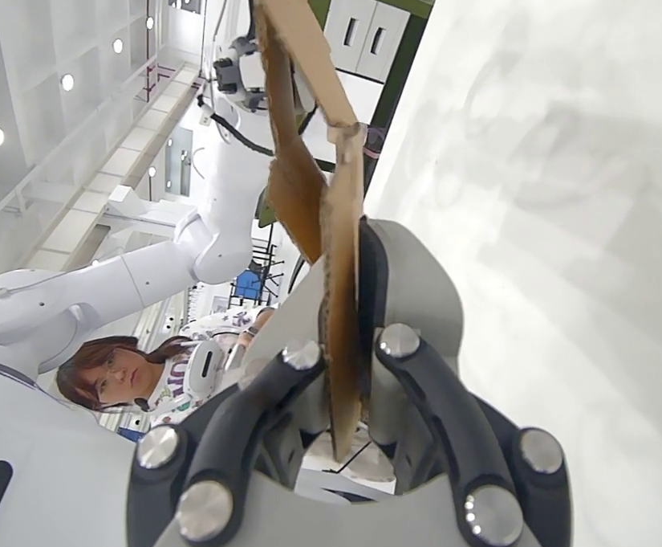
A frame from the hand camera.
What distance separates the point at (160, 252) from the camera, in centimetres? About 58.2 cm.
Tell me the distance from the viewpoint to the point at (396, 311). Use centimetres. About 9.3 cm.
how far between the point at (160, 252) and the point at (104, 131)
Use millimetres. About 6262 mm.
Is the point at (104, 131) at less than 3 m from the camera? No.
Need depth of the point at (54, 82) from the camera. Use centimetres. About 469.2 cm.
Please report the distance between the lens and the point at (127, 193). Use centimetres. About 532.1 cm.
